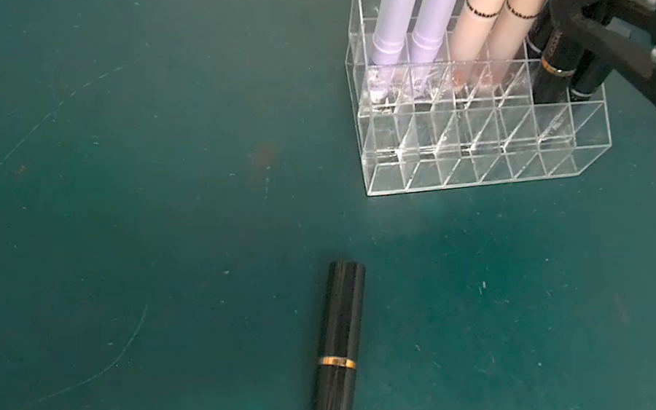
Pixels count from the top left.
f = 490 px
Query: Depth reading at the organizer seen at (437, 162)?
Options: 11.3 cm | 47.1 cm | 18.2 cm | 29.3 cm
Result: 29.3 cm
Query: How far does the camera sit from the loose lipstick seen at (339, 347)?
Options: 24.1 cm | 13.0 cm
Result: 24.1 cm
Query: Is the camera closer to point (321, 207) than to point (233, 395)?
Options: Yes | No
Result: No
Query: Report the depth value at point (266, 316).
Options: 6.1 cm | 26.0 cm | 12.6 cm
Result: 26.0 cm
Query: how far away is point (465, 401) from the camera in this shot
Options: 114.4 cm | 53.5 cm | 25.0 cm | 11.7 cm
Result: 25.0 cm
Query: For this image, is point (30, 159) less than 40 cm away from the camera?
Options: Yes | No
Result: Yes
